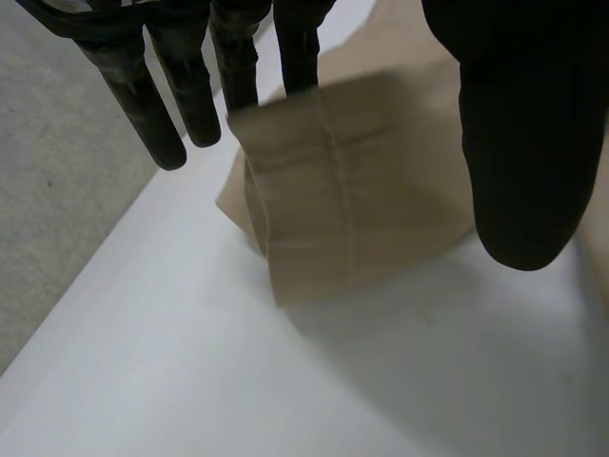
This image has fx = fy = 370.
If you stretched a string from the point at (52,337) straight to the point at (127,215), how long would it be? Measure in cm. 18.3cm
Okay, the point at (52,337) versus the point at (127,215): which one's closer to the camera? the point at (52,337)
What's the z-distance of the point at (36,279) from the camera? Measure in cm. 51.0cm
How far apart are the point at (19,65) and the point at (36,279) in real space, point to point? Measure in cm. 27.7cm
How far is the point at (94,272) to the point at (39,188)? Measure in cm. 13.4cm
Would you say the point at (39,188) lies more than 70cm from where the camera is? no
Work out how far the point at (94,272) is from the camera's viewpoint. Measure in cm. 49.1cm
